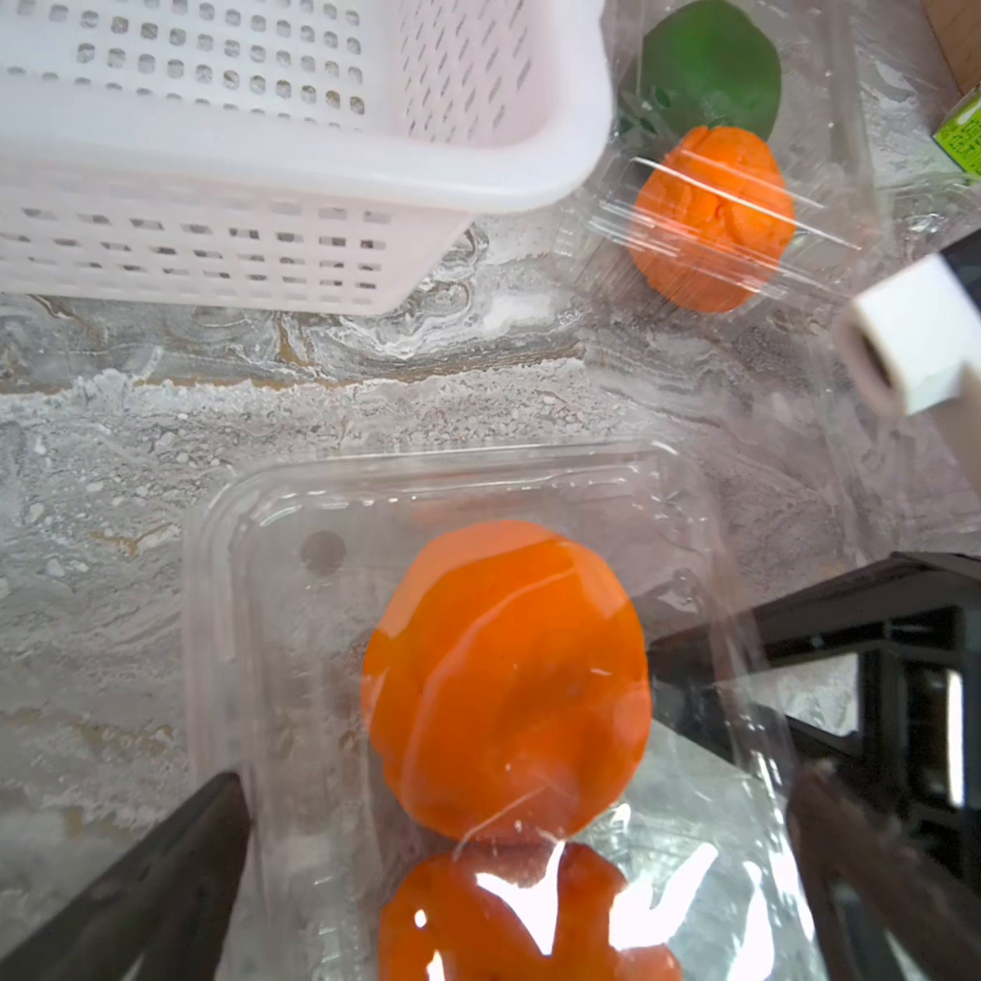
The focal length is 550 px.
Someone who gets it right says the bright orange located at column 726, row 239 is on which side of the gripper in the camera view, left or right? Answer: right
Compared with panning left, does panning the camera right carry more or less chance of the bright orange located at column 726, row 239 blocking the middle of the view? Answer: more
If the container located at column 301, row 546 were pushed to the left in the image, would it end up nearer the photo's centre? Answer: no
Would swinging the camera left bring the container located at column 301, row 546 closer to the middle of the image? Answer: yes
